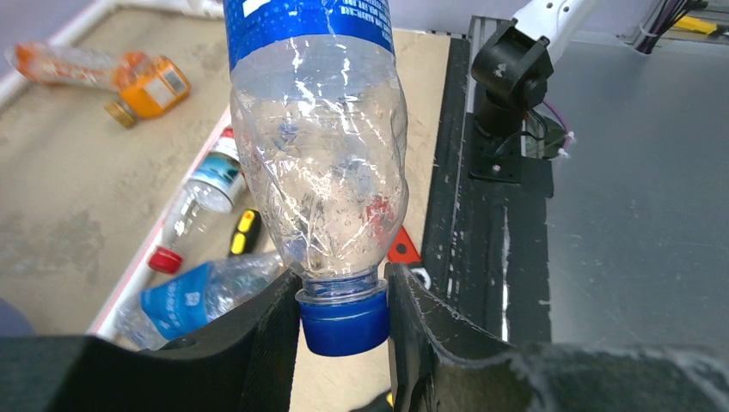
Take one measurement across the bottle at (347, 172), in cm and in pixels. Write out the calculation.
Actual size ~ 5.0 cm
Edge pixels: (247, 180), (403, 169)
Size in the image = sqrt((403 - 247)**2 + (180 - 169)**2) = 156 px
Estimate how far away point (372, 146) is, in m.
0.113
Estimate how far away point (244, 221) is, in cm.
43.4
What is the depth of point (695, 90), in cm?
59.1
